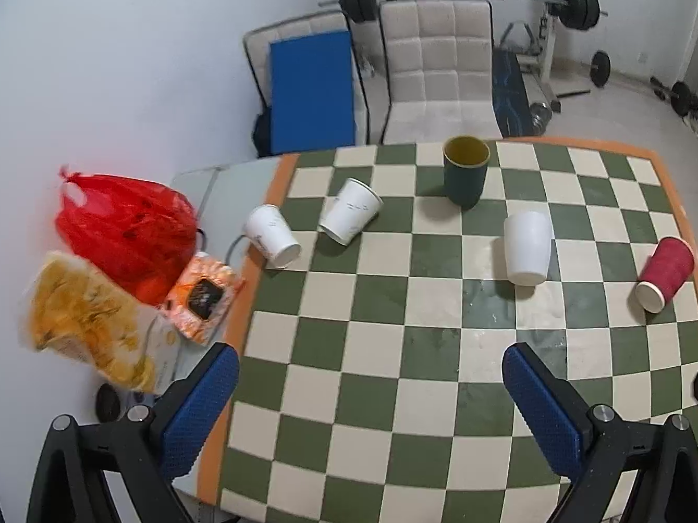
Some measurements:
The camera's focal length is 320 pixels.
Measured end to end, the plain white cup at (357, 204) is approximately 9.8 cm.
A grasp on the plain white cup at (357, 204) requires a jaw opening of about 5.9 cm.
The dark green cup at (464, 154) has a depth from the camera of 46.7 cm.
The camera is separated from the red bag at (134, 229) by 44.1 cm.
